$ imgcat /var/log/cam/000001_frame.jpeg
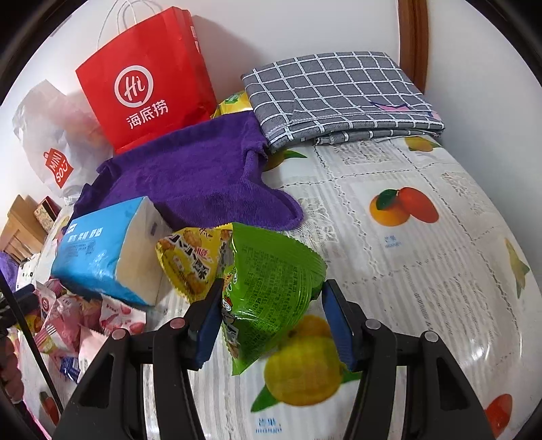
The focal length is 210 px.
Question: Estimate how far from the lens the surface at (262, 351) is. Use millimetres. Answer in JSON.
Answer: {"answer_mm": 100}

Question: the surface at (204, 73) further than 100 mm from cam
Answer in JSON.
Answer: {"answer": true}

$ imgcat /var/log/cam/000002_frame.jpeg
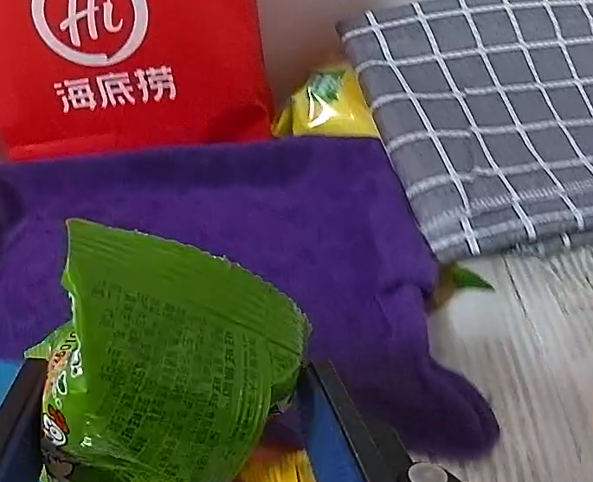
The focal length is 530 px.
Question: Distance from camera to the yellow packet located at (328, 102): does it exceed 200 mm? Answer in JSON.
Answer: {"answer": true}

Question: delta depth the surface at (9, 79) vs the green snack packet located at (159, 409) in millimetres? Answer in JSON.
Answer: {"answer_mm": 266}

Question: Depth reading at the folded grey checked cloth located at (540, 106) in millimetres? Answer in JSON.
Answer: {"answer_mm": 400}

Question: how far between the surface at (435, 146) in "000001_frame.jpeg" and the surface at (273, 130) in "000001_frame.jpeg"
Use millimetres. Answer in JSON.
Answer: {"answer_mm": 265}

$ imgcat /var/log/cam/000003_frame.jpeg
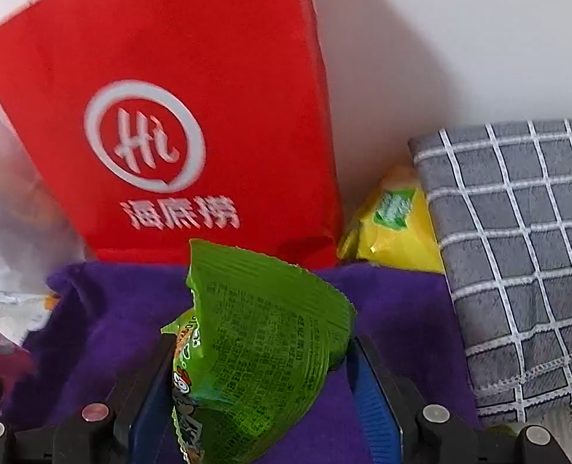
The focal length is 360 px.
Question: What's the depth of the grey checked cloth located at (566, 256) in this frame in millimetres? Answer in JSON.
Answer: {"answer_mm": 225}

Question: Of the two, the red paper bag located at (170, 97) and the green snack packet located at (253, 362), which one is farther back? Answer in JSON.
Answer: {"answer": "red paper bag"}

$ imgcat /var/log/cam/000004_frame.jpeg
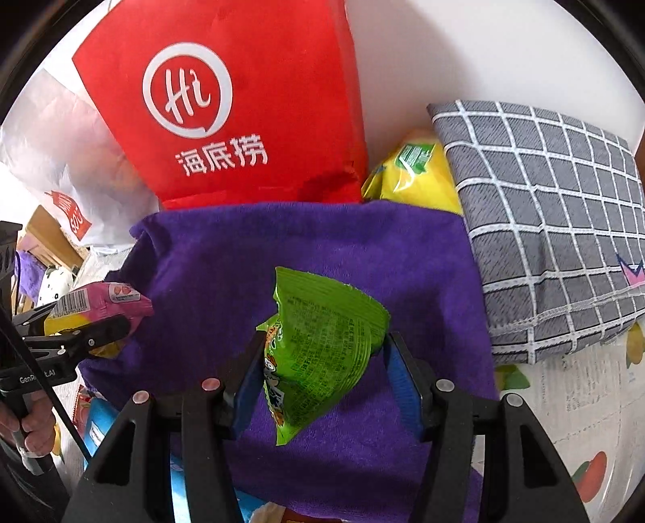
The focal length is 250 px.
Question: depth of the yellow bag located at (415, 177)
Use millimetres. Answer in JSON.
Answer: {"answer_mm": 185}

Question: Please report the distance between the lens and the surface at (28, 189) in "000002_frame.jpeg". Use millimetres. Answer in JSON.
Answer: {"answer_mm": 408}

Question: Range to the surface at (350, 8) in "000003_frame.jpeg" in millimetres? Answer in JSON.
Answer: {"answer_mm": 244}

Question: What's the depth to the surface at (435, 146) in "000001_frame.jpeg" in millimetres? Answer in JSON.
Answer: {"answer_mm": 246}

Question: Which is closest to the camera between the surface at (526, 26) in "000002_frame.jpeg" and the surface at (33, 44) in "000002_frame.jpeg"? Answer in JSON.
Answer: {"answer": "surface at (33, 44) in \"000002_frame.jpeg\""}

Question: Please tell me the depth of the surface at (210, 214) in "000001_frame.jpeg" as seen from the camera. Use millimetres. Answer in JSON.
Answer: {"answer_mm": 189}

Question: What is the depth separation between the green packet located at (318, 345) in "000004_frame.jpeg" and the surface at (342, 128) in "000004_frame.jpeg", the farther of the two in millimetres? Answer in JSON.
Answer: {"answer_mm": 58}

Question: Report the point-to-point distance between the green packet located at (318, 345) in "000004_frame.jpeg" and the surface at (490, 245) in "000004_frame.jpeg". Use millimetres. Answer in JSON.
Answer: {"answer_mm": 132}

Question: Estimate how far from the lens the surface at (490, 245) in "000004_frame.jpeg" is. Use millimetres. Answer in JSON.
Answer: {"answer_mm": 141}

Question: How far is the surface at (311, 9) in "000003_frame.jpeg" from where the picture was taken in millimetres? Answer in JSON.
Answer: {"answer_mm": 194}

